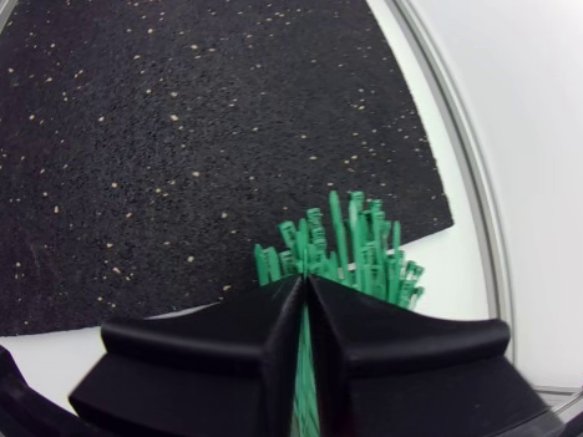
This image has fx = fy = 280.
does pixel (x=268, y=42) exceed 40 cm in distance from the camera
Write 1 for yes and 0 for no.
0
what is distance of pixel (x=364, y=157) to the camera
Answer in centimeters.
Roughly 30.6 cm
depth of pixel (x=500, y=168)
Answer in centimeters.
Roughly 37.0 cm
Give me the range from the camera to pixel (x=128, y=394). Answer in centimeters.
Roughly 3.2 cm
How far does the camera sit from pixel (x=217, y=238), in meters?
Roughly 0.232 m
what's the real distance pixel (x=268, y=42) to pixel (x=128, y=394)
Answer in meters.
Roughly 0.344 m
